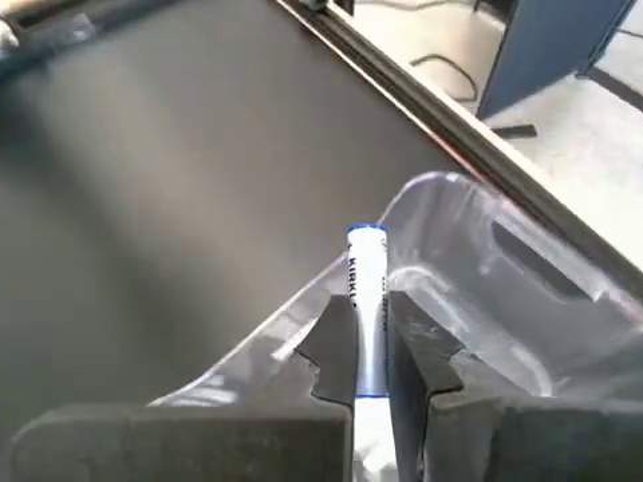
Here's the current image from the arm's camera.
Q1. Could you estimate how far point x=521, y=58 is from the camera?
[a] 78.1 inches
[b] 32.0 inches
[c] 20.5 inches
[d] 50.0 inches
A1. [d] 50.0 inches

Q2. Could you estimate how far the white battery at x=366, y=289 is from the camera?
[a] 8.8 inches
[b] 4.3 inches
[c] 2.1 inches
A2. [b] 4.3 inches

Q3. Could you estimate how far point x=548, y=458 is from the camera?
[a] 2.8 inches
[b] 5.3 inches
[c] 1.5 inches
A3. [c] 1.5 inches

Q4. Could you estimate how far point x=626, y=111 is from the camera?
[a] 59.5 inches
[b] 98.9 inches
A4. [a] 59.5 inches

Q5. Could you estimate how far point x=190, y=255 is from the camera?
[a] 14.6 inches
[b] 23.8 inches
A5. [a] 14.6 inches

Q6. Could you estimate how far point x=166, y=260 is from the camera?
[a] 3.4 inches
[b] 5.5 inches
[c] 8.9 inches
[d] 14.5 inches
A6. [d] 14.5 inches

